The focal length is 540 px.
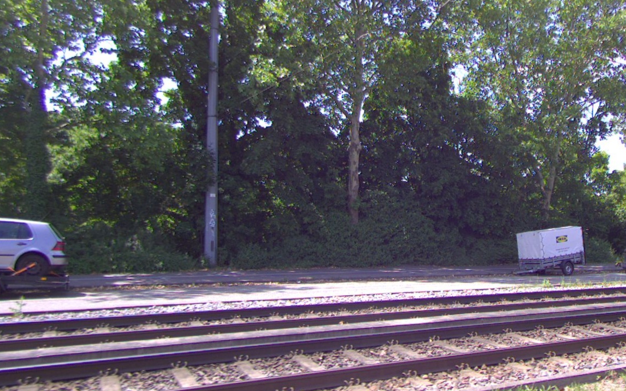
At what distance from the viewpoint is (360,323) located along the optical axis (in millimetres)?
7630

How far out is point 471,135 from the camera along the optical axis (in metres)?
30.2

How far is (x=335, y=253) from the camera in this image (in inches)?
919

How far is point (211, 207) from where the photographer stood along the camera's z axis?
73.7 ft

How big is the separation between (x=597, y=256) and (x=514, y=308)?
25.0 metres

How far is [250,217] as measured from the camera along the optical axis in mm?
26197

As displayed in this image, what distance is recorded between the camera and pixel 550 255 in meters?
21.5

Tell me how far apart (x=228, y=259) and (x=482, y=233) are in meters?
16.8

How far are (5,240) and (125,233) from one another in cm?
777

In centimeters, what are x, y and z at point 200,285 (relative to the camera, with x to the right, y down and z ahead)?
(-306, 241, 1547)

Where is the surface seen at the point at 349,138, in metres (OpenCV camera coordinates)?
(1.73, -2.50, 24.86)

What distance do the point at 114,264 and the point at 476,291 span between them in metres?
13.5

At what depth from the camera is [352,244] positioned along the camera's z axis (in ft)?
77.3

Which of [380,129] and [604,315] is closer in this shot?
[604,315]

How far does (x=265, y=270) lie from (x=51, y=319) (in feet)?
38.2

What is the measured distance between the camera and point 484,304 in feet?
31.8

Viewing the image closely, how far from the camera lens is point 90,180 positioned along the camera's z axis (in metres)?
24.9

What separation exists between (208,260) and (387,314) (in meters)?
14.4

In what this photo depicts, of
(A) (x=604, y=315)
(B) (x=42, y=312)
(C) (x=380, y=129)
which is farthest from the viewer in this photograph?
(C) (x=380, y=129)

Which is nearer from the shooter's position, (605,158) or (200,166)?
(200,166)

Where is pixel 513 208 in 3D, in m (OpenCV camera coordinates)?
(11.00, 0.64, 28.26)

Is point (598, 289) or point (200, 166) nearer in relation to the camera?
point (598, 289)

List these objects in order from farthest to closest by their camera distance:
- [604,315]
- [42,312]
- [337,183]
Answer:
[337,183], [42,312], [604,315]
